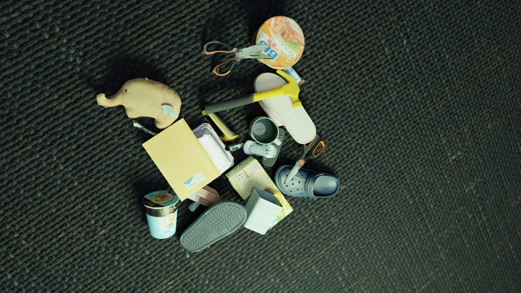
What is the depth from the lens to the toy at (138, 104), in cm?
106.4
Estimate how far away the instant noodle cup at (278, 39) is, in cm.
113.1
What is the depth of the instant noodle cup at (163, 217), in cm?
115.0
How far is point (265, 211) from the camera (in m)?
1.138
